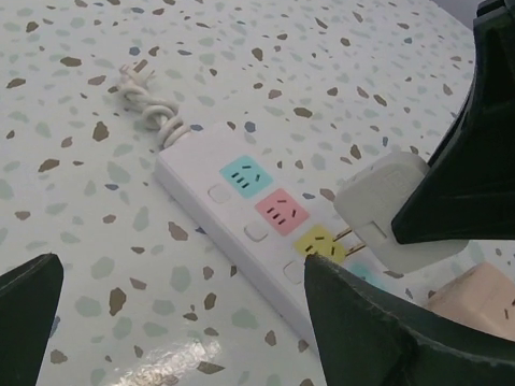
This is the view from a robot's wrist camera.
A horizontal line sweeps up the photo from the bottom edge. Which of the white corded plug seen at x=160, y=117 or the power strip seen at x=248, y=212 does it touch first?
the power strip
Which sideways nudge to the white corded plug seen at x=160, y=117 is the risky one with the power strip seen at x=248, y=212 nearby, right or left from the camera's view?
right
If some code reports x(the power strip seen at x=248, y=212) < x(the white corded plug seen at x=160, y=117) for this photo, which way across the image, right or left, does its x-axis run?
left
